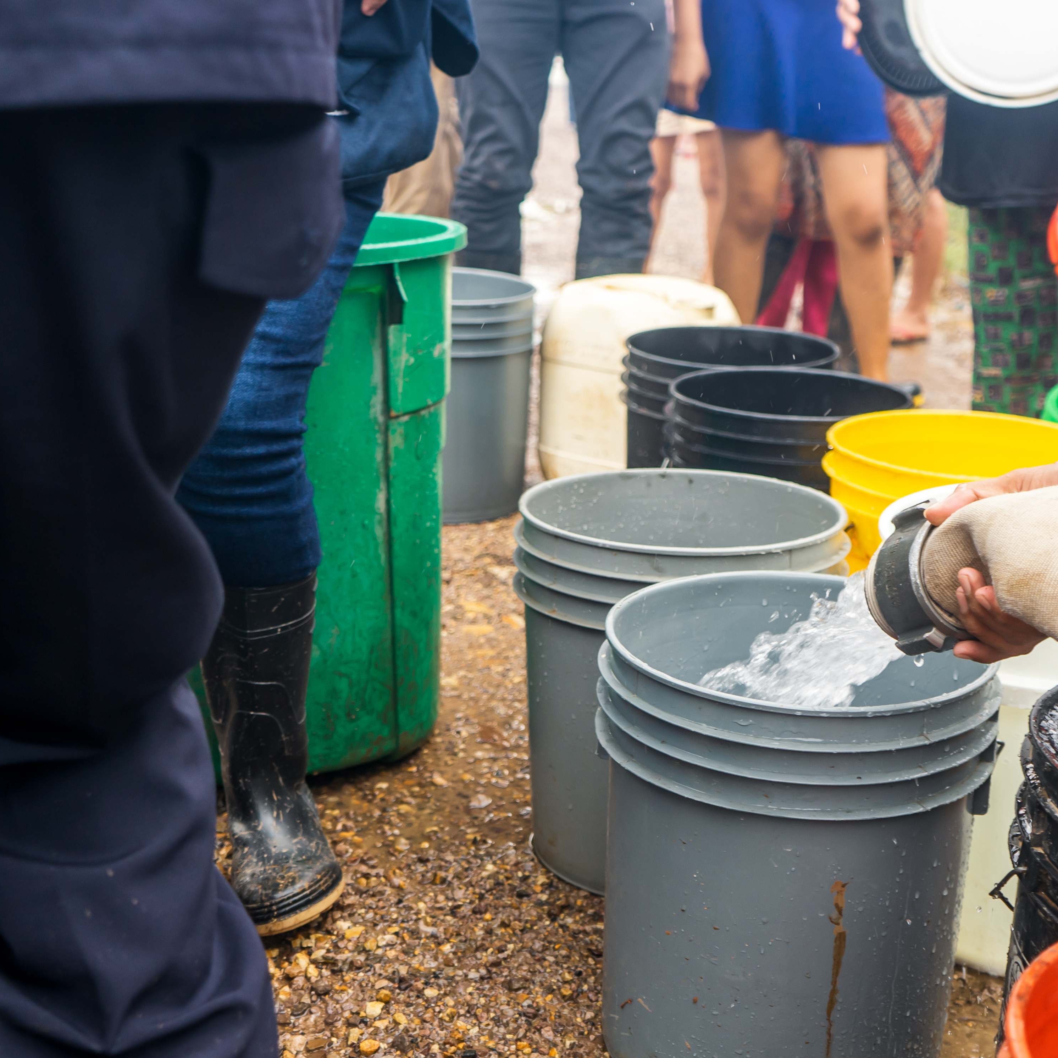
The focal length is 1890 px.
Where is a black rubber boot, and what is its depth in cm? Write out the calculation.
Position in the image: (271, 756)
Edge pixels: (256, 590), (286, 930)
Size in pixels = sqrt((286 - 256)^2 + (930 - 590)^2) = 341 px
True size ≈ 30.7 cm
Distance from the camera = focal length * true size / size in pixels = 1890 * 30.7 / 341 = 170.2 cm
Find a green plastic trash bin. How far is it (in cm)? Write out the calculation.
Position in the image: (382, 499)
Edge pixels: (360, 760), (399, 215)
Size in pixels = sqrt((399 - 360)^2 + (760 - 215)^2) = 546 px
True size ≈ 54.9 cm
Distance from the camera = focal length * true size / size in pixels = 1890 * 54.9 / 546 = 190.0 cm
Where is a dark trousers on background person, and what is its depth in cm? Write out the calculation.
Position in the image: (271, 432)
Edge pixels: (231, 584), (345, 191)
Size in pixels = sqrt((345 - 231)^2 + (584 - 191)^2) = 409 px
True size ≈ 34.5 cm
Distance from the camera = focal length * true size / size in pixels = 1890 * 34.5 / 409 = 159.4 cm
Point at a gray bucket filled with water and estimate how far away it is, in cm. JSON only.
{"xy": [779, 862], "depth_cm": 147.2}
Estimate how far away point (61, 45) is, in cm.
89.6
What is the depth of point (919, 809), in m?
1.469
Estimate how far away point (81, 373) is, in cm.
94.0
